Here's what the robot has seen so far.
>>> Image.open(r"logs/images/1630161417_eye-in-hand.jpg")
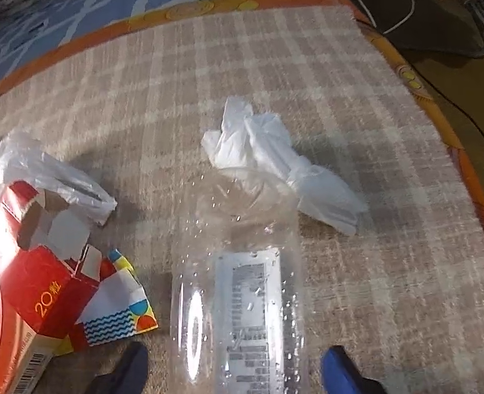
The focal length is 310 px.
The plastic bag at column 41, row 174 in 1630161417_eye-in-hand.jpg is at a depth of 170 mm.
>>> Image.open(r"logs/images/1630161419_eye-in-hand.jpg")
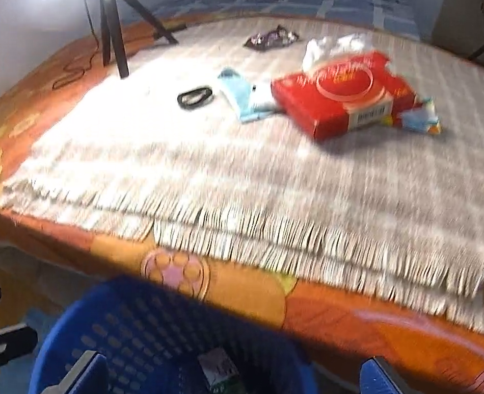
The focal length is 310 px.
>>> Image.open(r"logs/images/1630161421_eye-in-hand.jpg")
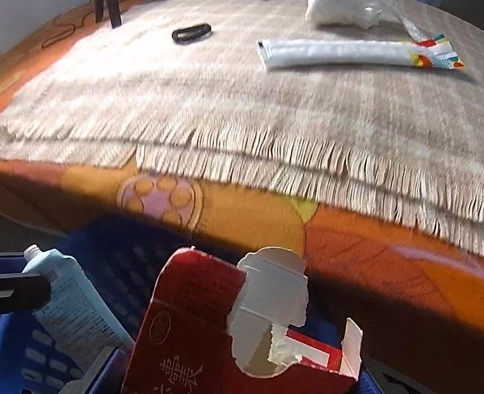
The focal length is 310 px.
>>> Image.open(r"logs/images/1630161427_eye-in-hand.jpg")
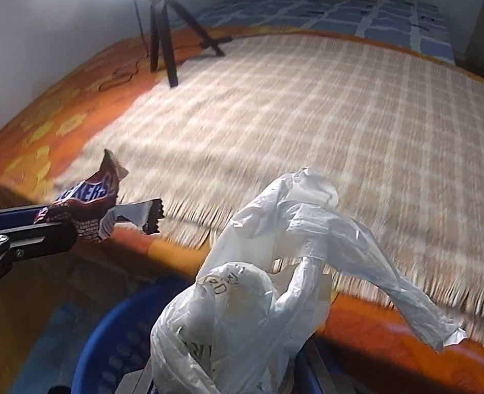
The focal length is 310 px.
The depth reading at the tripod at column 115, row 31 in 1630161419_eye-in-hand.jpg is 426 mm.
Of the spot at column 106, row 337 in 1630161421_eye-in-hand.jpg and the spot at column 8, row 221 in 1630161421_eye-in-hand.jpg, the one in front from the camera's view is the spot at column 106, row 337 in 1630161421_eye-in-hand.jpg.
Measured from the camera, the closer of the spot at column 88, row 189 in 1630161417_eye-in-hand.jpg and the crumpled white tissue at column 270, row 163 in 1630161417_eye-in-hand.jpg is the crumpled white tissue at column 270, row 163 in 1630161417_eye-in-hand.jpg.
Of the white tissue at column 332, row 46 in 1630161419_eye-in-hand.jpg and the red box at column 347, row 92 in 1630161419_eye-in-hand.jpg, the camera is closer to the red box.
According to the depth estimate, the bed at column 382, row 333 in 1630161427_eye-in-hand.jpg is 192 mm from the camera.
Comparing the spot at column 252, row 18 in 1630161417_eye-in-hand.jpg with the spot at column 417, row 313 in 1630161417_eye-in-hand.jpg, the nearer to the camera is the spot at column 417, row 313 in 1630161417_eye-in-hand.jpg.
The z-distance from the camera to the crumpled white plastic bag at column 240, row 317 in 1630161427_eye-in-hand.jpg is 92 mm.
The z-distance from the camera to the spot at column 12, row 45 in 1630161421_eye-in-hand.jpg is 660 mm.
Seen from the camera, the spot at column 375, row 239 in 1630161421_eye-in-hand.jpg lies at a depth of 141 mm.
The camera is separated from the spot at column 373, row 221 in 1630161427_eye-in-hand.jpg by 253 mm.
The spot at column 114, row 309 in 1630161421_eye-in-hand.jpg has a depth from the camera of 287 mm.
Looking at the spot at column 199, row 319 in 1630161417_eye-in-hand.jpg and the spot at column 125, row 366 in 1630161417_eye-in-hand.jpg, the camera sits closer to the spot at column 125, row 366 in 1630161417_eye-in-hand.jpg.
